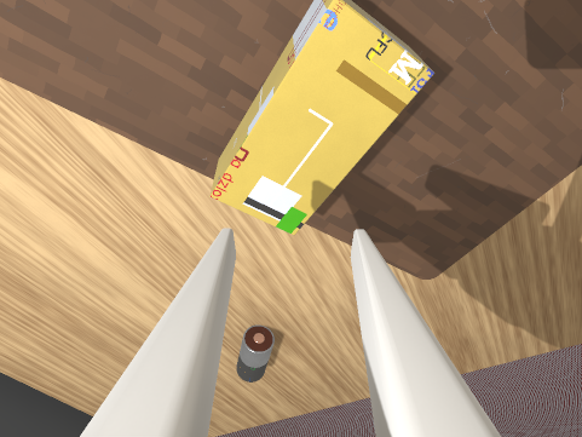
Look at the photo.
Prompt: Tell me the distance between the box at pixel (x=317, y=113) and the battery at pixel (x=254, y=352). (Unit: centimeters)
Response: 26.6 cm.

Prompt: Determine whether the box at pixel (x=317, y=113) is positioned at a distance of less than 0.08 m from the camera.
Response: No.

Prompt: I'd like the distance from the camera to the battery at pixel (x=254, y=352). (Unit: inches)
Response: 14.8 in.

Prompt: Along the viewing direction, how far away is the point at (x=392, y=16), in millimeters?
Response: 212 mm.

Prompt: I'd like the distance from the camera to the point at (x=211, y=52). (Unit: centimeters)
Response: 22.2 cm.

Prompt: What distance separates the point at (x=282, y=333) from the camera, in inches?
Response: 16.2 in.

